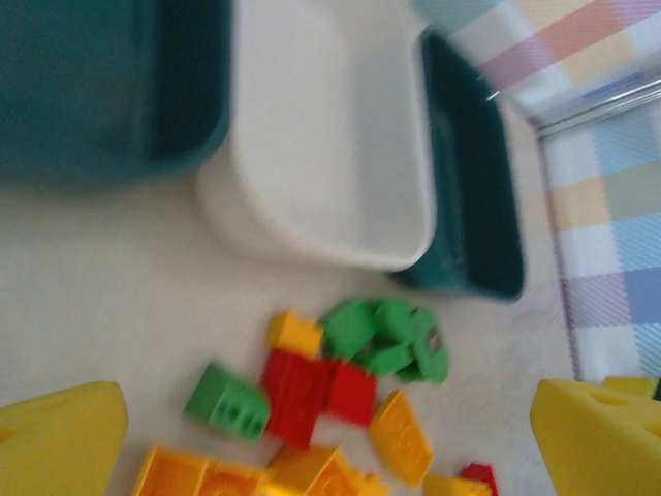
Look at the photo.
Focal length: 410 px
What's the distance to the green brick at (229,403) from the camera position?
19.3 cm

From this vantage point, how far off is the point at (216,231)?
24.2 cm

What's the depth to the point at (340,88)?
34.6 cm

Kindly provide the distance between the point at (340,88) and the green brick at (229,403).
26.7 cm

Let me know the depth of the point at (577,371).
69.4 cm

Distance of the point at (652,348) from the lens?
63.0 cm

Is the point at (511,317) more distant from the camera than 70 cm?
No

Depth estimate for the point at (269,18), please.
30.6 cm

